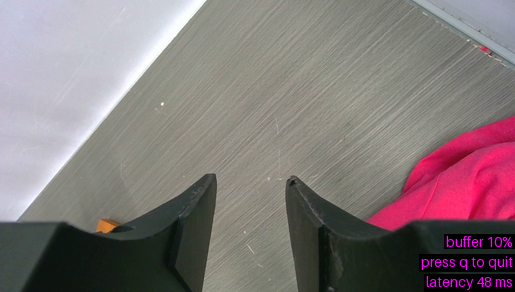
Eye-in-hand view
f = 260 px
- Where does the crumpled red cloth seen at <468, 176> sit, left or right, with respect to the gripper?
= right
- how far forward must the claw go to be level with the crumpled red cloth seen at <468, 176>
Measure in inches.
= 1.7
